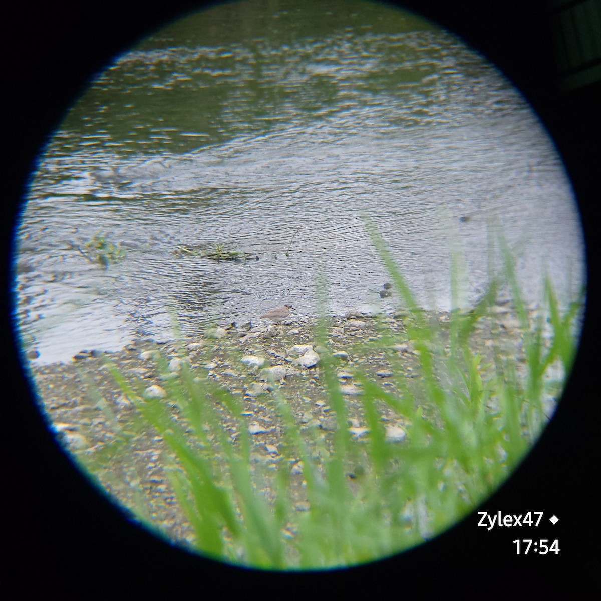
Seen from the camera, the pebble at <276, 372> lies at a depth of 3.05 m.
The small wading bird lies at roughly 3.40 m from the camera.
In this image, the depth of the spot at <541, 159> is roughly 4.18 m.
